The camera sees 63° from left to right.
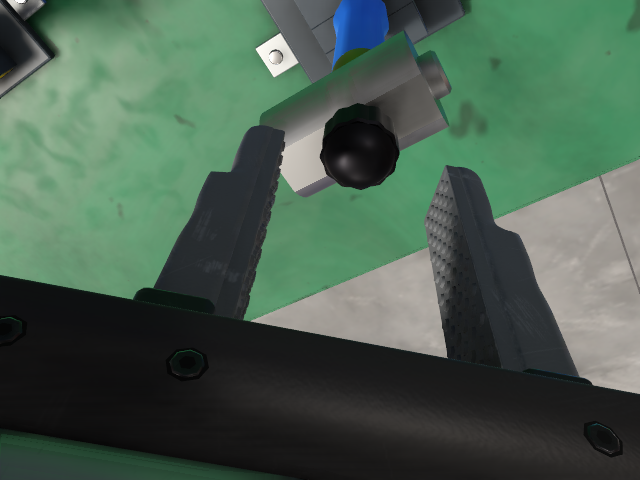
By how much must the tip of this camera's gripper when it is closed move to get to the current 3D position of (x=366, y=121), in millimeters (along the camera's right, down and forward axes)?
(3, -17, 4)

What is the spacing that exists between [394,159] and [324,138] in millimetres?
23

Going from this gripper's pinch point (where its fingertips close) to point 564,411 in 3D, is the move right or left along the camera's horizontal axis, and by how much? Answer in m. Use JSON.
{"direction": "right", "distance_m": 0.020}

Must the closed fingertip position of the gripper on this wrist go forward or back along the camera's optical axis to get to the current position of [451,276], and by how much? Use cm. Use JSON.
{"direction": "back", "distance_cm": 3.1}

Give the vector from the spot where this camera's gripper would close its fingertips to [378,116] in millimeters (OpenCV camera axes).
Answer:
(7, -19, 8)

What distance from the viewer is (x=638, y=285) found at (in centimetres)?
146.3

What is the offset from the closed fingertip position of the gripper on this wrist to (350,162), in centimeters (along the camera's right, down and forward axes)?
(-0.2, -0.5, 0.5)

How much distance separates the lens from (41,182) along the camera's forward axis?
44.0 centimetres

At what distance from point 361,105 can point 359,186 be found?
2.5 cm

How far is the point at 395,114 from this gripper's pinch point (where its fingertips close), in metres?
0.033

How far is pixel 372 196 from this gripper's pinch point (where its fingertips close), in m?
0.278

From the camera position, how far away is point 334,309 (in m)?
1.594

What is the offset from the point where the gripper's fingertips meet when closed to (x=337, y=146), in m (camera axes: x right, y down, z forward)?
(-0.006, -0.010, 0.005)

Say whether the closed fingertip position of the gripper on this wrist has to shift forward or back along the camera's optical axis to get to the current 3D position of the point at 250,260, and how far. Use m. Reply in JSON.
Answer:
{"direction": "back", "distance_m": 0.052}

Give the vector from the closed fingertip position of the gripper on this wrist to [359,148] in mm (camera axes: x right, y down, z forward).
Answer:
(1, -9, 3)

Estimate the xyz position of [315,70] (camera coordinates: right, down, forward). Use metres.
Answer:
(-0.003, -0.118, 0.362)

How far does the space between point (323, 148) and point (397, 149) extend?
0.023 m

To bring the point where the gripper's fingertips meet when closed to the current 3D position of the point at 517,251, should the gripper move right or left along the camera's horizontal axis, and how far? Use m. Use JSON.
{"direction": "right", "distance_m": 0.033}

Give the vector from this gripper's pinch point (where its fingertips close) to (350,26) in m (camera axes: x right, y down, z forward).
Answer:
(0.004, -0.084, 0.097)

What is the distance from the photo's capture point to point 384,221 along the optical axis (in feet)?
1.445
